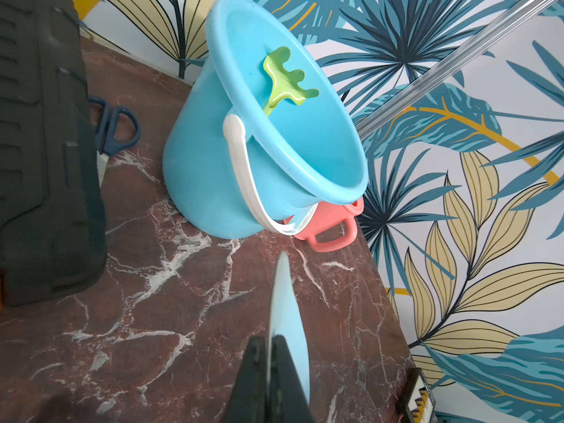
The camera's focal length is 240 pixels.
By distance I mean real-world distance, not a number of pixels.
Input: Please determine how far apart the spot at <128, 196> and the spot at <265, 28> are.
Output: around 0.233 metres
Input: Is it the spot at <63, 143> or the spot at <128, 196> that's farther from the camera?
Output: the spot at <128, 196>
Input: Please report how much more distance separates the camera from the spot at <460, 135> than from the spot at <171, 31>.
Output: around 0.256 metres
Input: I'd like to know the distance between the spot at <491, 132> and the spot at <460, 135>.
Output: around 0.054 metres
